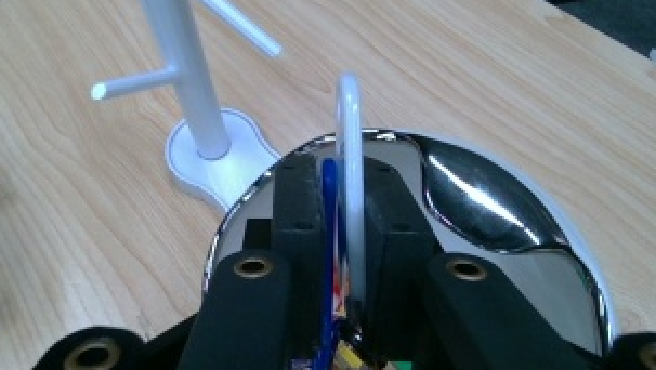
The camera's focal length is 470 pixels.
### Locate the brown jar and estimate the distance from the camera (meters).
I can't find the brown jar in this picture.

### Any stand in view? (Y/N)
Y

